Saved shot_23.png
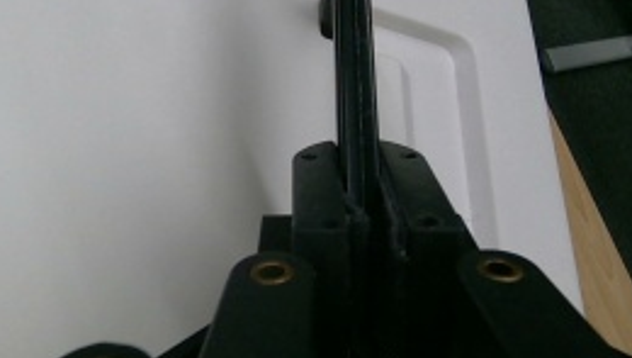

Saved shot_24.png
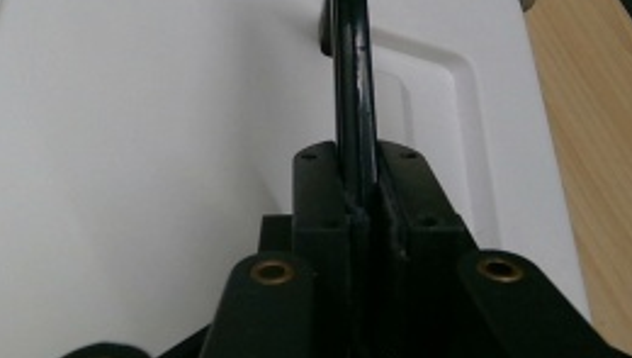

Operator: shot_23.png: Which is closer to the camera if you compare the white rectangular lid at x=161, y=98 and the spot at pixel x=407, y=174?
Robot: spot at pixel x=407, y=174
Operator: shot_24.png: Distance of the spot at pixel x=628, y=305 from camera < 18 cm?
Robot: No
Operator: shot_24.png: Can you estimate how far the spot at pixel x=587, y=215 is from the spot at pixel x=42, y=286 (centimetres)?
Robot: 30.5
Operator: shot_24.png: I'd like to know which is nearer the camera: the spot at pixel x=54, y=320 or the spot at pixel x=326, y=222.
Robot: spot at pixel x=326, y=222
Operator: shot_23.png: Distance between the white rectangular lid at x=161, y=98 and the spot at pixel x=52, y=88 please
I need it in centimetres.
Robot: 3.2
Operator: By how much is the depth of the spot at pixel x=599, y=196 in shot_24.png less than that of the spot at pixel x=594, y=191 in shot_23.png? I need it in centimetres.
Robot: 99.1
